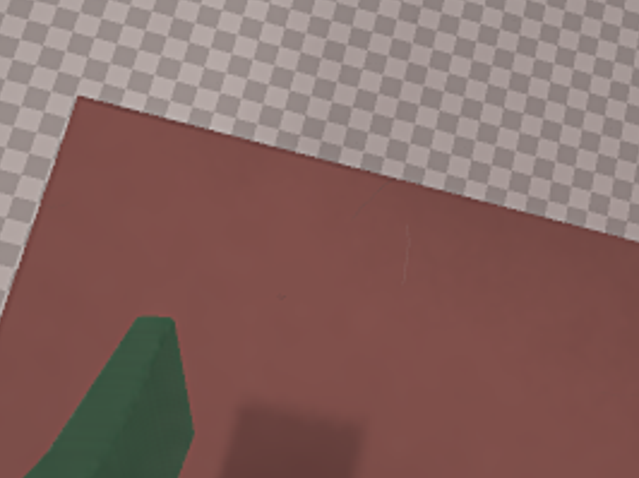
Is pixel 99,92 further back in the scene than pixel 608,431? Yes
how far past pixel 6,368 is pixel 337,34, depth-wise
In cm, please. 96.1 cm
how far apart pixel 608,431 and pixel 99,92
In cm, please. 100.8 cm
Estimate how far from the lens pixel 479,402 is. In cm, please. 23.5 cm
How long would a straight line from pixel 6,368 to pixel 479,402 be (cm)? 11.3 cm
